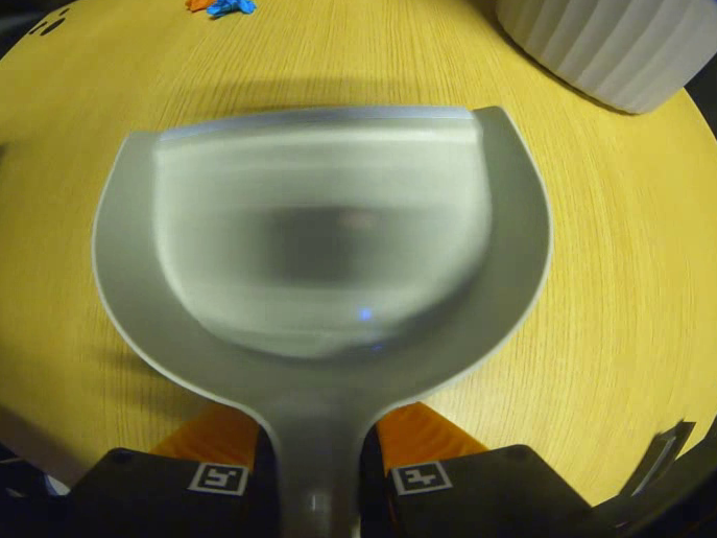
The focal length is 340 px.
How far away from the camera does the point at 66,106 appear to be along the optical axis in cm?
17.1

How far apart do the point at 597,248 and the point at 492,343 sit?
11.1 centimetres

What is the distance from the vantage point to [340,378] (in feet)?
0.417

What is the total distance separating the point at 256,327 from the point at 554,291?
147mm

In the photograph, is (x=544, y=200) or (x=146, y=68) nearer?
(x=544, y=200)

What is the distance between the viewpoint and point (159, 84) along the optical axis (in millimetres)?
176

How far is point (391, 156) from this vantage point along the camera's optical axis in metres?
0.158

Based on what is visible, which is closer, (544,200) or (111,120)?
(544,200)

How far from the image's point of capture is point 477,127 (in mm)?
158

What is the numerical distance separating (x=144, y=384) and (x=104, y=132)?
194 mm

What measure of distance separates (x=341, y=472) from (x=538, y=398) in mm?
110

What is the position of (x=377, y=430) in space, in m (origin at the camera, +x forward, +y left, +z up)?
(0.100, -0.008, -0.061)

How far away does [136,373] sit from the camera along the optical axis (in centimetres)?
13.8

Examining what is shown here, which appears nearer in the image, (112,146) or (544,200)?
(544,200)

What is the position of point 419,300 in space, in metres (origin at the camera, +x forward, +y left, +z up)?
(0.147, -0.027, -0.016)

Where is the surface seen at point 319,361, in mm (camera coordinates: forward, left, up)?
(137, 15, -45)

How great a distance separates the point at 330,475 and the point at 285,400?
37 mm

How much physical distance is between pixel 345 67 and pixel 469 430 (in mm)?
247

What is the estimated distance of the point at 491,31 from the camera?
0.647 feet

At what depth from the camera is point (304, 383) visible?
12.2cm

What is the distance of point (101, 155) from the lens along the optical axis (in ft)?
0.533
